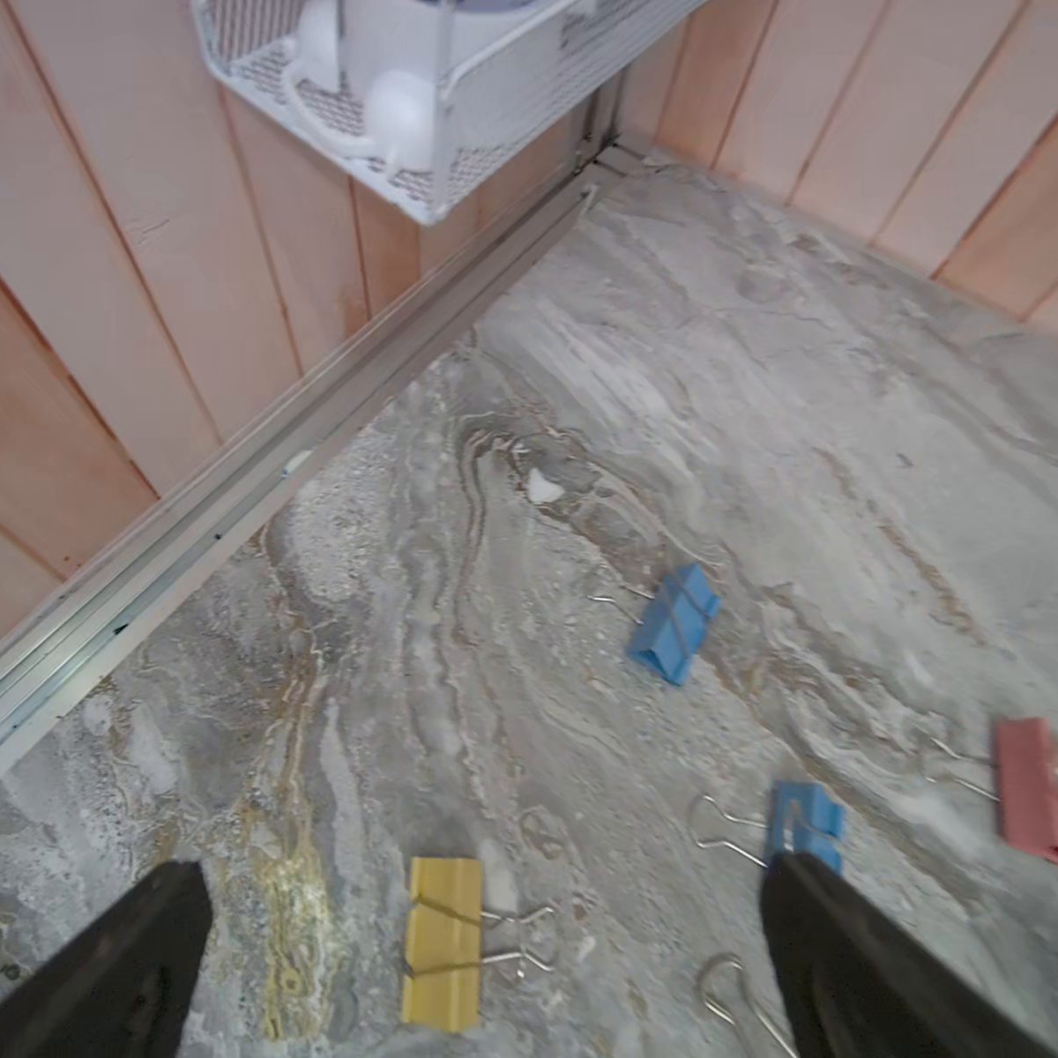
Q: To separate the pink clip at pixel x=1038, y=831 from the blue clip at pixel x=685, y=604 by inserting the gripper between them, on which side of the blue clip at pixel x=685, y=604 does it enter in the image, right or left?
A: right
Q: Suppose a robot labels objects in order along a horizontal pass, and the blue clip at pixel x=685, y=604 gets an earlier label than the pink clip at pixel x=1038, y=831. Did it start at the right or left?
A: left
